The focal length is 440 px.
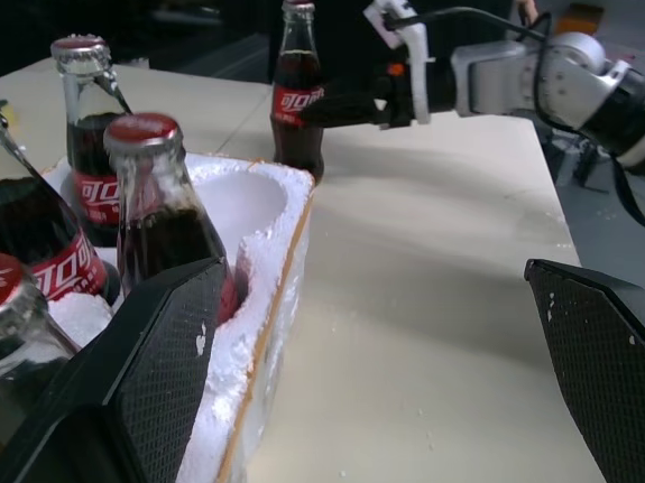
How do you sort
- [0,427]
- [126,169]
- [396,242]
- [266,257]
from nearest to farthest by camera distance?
[0,427]
[126,169]
[266,257]
[396,242]

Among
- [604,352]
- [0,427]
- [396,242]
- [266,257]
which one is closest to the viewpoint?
[604,352]

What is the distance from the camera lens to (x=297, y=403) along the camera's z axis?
27.4 cm

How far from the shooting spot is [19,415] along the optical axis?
0.121 metres

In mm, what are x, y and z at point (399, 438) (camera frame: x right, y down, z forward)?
(45, 116, 259)

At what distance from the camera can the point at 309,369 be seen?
294 millimetres

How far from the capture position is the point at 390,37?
37.4 cm

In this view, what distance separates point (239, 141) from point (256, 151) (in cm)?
3.4

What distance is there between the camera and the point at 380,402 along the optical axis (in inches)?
10.91

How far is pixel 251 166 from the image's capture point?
0.998 feet

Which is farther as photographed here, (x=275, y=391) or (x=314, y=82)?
(x=314, y=82)

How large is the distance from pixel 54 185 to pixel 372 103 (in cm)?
25.2

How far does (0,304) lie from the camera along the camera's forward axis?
0.336 feet

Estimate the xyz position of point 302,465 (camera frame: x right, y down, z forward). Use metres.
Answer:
(-0.011, 0.125, 0.246)

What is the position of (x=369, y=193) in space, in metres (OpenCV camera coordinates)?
(0.049, -0.050, 0.463)

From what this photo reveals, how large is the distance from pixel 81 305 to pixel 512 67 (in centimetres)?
35.0

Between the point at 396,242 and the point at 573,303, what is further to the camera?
the point at 396,242

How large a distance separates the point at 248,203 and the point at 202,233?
94mm

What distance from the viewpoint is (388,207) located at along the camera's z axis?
0.444 meters

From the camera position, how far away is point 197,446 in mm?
162

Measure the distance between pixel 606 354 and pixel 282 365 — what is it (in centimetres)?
24.3

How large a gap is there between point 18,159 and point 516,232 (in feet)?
1.293

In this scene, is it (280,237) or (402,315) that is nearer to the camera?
(280,237)
